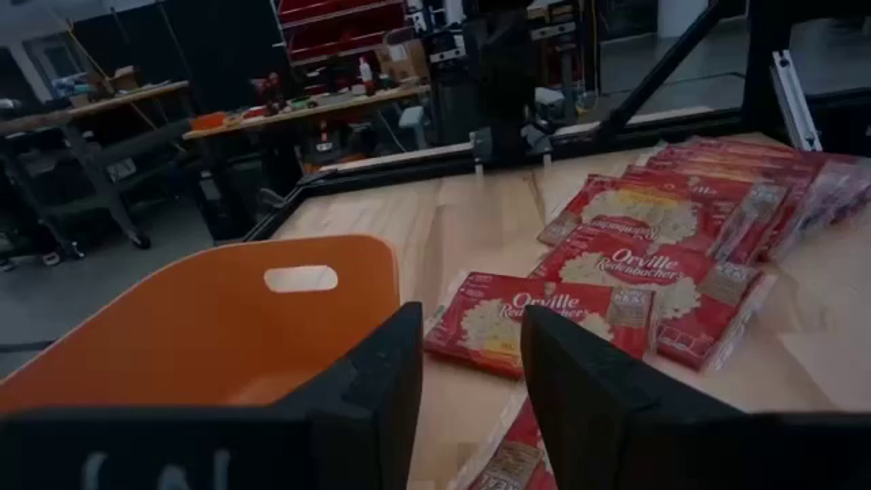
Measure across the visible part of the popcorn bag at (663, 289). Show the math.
Actual size ~ 15.9 cm
Edge pixels: (565, 240), (740, 327)
Size in the image = sqrt((740 - 565)**2 + (327 - 240)**2) = 195 px
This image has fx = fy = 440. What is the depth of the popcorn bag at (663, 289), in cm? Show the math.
Depth = focal length * actual size / size in the image = 440 * 15.9 / 195 = 35.9 cm
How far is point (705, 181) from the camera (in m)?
0.426
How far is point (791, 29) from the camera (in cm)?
57.1
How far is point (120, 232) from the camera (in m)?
3.469
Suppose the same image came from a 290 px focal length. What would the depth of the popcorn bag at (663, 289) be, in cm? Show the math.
Depth = focal length * actual size / size in the image = 290 * 15.9 / 195 = 23.6 cm
